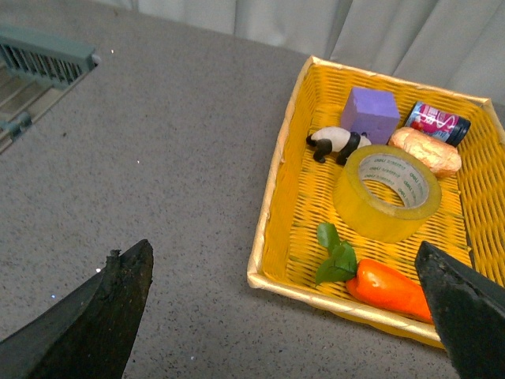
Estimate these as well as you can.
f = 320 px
The forward distance from the fingertips along the gripper's axis to the tape @ (383, 221) is 7.8 inches.
The approach depth from the fingertips to the basket @ (467, 227) is about 9.4 inches.
To grasp the basket @ (467, 227), the jaws have to slide right.
Measured against the claw, the tape @ (383, 221) lies right.
